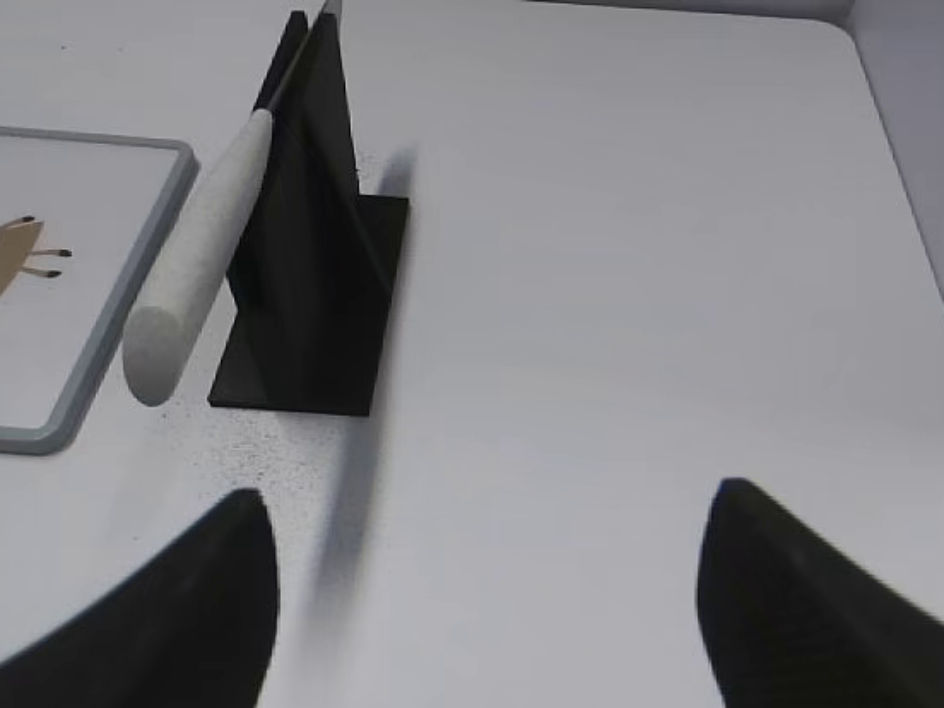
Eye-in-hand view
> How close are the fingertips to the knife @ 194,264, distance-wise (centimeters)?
around 18.3 centimeters
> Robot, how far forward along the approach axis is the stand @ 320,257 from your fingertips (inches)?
around 11.4 inches
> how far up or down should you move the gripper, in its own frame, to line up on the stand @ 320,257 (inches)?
down 1.5 inches
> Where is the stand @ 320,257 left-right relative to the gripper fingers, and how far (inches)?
left 3.1 inches
